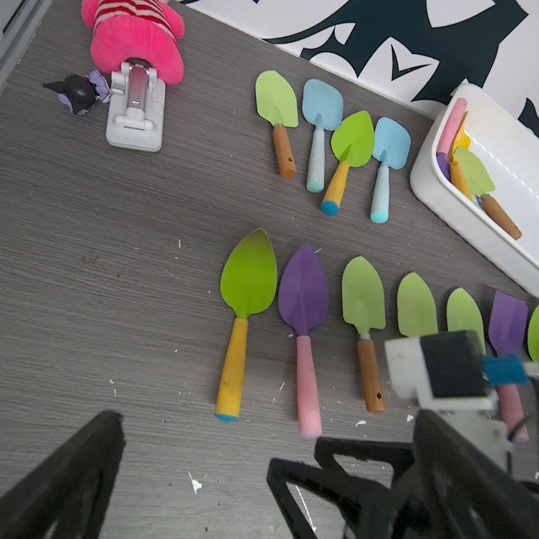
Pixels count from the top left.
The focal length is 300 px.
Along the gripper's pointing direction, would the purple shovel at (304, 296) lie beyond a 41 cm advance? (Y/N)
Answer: N.
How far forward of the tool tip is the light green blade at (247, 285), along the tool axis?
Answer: 26.1 cm.
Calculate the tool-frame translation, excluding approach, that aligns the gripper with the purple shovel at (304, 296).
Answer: 5.7 cm to the right; 13.0 cm down.
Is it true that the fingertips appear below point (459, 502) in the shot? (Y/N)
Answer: N.
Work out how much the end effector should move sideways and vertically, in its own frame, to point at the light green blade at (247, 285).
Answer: 1.6 cm to the left; 10.9 cm down.
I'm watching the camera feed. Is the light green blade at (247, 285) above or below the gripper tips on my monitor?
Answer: Above.
